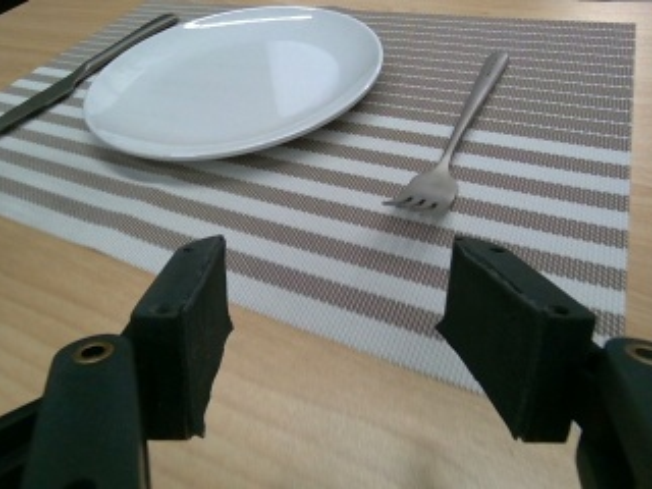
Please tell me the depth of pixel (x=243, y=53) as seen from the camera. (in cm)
33 cm

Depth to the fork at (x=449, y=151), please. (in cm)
23 cm

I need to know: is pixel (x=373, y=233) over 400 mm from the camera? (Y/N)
N

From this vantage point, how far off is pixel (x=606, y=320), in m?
0.17 m

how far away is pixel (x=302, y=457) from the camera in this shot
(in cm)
14 cm

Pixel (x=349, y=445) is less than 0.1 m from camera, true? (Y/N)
N

